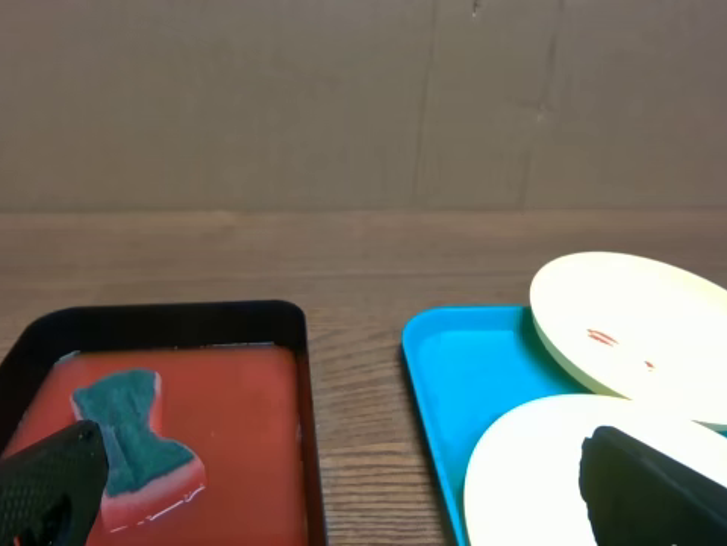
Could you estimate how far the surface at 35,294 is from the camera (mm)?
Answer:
426 millimeters.
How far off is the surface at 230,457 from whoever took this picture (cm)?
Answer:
28.6 centimeters.
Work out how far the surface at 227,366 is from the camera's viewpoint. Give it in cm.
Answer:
35.1 centimeters.
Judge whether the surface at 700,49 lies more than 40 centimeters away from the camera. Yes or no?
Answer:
Yes.
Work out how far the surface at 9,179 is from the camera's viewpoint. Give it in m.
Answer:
0.560 meters.
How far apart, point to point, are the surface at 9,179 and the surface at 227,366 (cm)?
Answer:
42.1 centimeters.
